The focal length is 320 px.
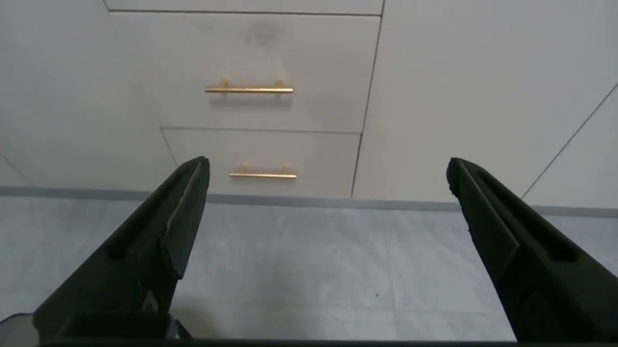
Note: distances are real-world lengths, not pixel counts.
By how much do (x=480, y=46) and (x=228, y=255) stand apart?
2.176 feet

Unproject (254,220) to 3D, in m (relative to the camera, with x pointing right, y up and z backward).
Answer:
(-0.139, -0.123, -0.810)

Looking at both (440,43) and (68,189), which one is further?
(68,189)

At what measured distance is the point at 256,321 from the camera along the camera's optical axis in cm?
66.4

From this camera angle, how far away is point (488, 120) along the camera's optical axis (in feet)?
2.068

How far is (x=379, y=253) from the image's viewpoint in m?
0.756

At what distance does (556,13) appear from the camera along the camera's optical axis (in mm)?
466

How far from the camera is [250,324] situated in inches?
25.96

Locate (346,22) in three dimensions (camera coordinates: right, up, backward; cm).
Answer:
(5.8, 23.0, -48.4)

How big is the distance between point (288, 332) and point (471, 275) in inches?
17.08

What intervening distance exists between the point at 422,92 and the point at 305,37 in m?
0.238

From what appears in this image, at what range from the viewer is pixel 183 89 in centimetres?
58.4

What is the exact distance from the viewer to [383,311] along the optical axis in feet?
2.221

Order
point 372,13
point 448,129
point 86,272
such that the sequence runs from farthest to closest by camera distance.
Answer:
point 448,129
point 372,13
point 86,272

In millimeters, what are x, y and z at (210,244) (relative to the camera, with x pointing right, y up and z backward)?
(-238, -176, -770)

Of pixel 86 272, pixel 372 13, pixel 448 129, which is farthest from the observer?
pixel 448 129

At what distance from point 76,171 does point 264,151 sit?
49.7cm

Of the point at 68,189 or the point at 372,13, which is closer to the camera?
the point at 372,13

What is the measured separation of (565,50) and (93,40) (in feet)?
2.532

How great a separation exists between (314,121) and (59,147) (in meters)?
0.597

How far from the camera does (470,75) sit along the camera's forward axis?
551 millimetres

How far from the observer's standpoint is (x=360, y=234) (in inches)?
30.98
